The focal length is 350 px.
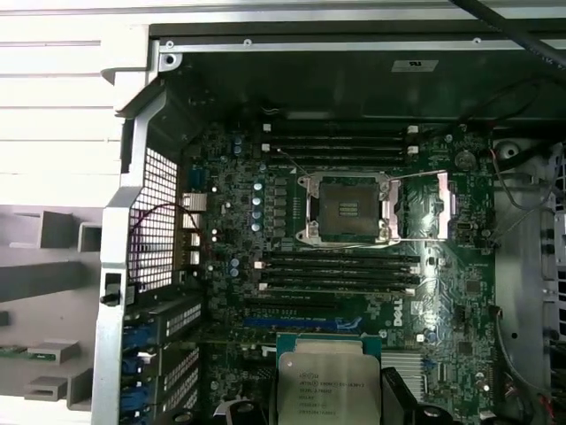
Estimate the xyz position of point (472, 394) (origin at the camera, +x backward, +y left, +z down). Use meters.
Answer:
(-0.329, -0.180, 0.169)

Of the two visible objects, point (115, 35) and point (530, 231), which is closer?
point (115, 35)

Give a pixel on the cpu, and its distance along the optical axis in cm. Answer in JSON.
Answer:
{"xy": [327, 384], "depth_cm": 13.4}

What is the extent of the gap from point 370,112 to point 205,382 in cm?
31.2

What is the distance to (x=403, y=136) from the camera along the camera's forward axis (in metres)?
0.344

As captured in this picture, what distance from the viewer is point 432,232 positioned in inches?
13.50

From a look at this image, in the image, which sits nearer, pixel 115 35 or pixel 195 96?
pixel 115 35

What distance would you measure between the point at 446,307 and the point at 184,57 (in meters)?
0.313

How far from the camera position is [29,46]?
0.411 meters

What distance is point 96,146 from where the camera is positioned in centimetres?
39.5

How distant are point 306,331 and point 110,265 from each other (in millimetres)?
194

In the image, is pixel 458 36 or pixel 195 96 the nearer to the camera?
pixel 458 36

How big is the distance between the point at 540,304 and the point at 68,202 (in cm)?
51.4

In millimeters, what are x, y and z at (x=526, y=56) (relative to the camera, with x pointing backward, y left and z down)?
(-217, -152, -101)

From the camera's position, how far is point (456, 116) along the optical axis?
336mm

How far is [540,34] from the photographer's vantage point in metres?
0.204

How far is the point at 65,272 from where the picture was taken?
1.180 feet

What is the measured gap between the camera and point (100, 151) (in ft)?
1.294
